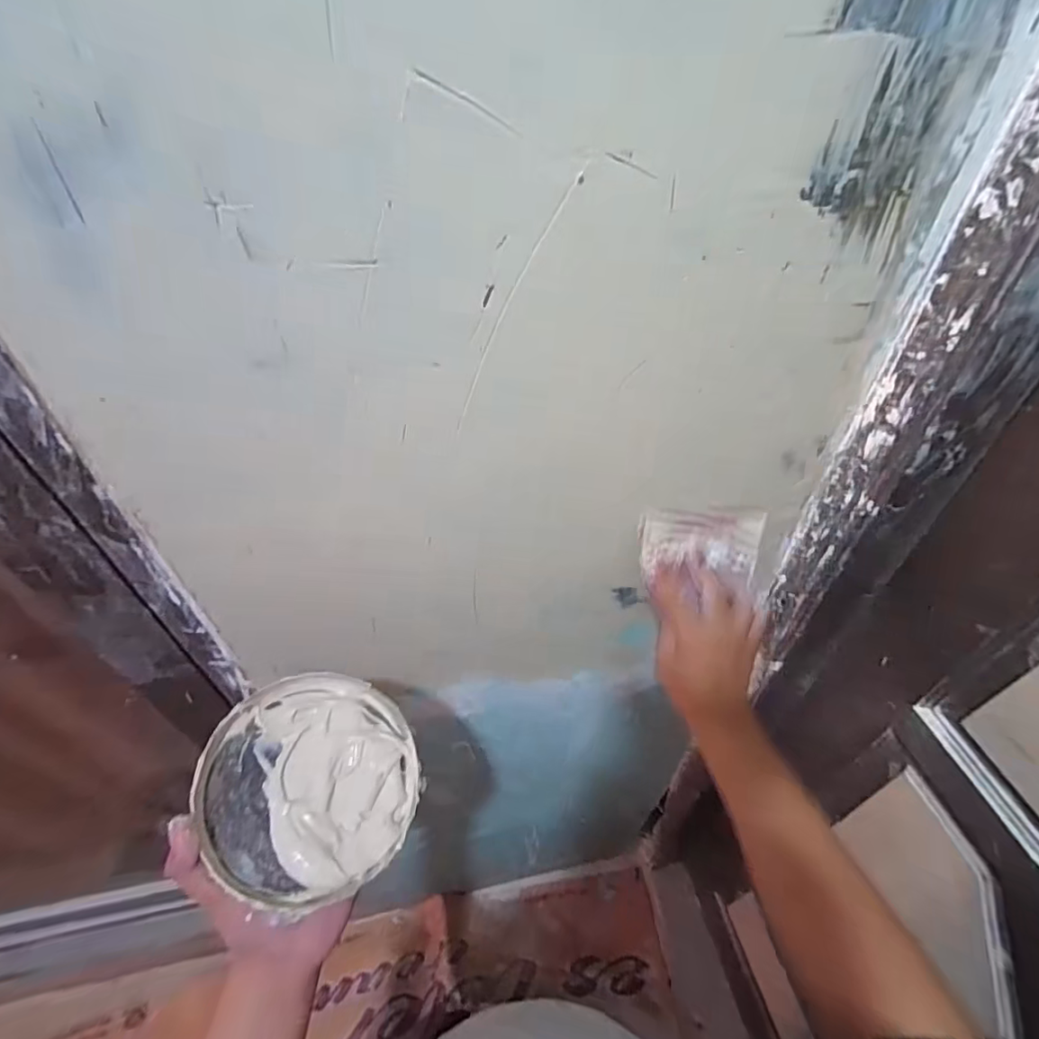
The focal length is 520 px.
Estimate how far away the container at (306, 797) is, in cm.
38.4
